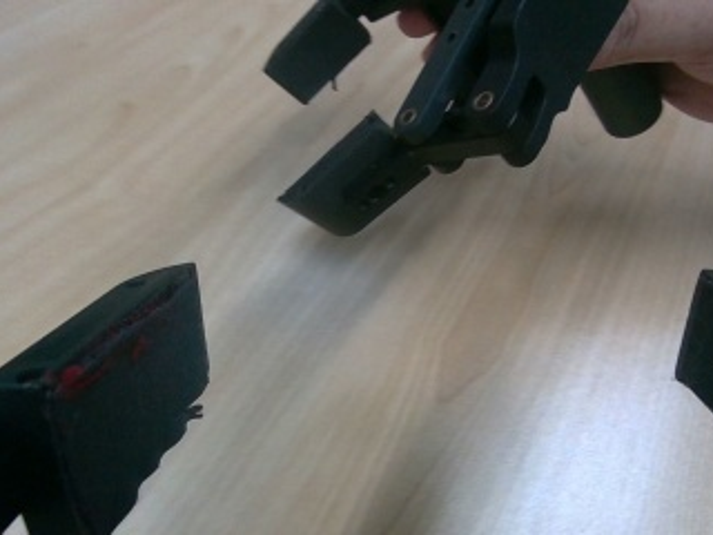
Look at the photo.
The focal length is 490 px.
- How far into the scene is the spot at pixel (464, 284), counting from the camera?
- ~8.5 inches.
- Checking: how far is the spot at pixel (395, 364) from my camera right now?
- ~7.7 inches.
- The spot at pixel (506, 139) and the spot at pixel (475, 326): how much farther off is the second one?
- ~3.7 inches.
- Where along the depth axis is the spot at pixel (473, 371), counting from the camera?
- ~7.7 inches.
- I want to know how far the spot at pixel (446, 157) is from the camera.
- ~4.9 inches.
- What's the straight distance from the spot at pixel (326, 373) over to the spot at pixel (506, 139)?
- ~4.7 inches.
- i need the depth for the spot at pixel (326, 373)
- ~7.6 inches.
